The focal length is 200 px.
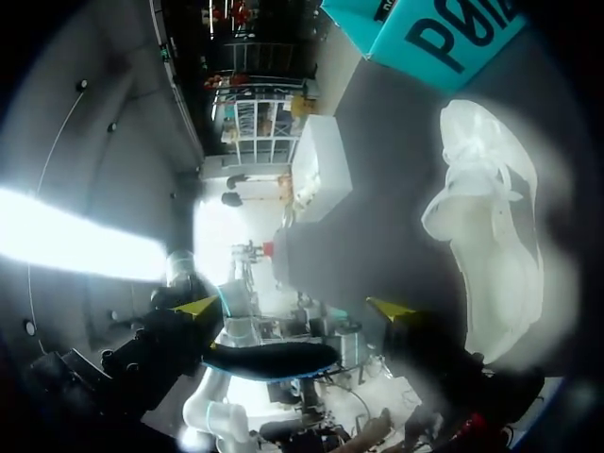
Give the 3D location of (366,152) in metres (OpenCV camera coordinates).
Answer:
(0.182, -0.196, 0.461)

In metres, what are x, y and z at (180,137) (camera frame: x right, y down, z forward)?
(-2.649, -2.113, 3.702)

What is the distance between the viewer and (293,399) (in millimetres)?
3440

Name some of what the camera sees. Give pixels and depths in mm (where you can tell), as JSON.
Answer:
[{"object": "shoe", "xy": [492, 226]}, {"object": "insole", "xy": [270, 359], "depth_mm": 191}]

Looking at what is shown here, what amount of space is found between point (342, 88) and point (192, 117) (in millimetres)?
3616

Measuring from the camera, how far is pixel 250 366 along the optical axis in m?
0.178

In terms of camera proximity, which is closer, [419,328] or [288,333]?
[419,328]

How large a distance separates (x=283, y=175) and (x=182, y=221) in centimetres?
297.8

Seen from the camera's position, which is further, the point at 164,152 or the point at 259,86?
the point at 164,152

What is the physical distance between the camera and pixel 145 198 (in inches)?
124.88

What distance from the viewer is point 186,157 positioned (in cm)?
443.0

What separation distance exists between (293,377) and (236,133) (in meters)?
4.465

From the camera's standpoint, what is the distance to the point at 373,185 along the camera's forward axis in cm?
45.0

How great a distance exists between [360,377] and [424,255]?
2.321m

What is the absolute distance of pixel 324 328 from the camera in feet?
7.257

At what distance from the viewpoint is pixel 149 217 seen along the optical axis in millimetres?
3347

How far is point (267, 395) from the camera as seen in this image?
11.485ft

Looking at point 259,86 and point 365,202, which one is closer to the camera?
point 365,202
